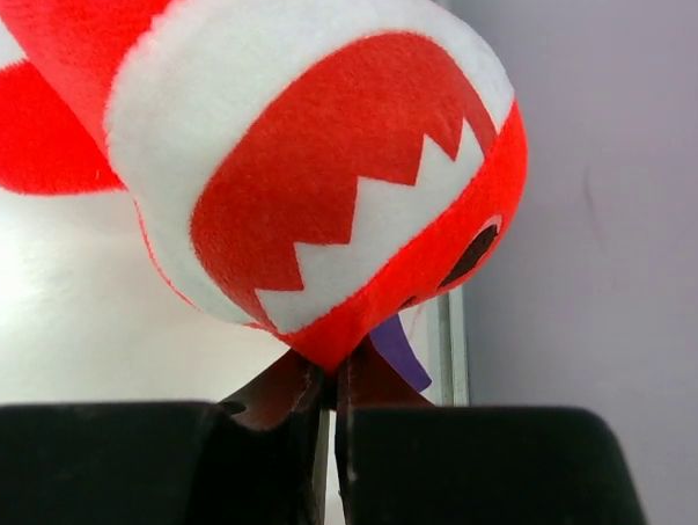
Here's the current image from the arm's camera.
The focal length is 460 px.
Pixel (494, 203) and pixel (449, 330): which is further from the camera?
Pixel (449, 330) is the farther one.

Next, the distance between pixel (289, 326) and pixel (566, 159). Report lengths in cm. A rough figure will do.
Just about 22cm.

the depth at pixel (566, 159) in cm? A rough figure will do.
I'd say 26cm.

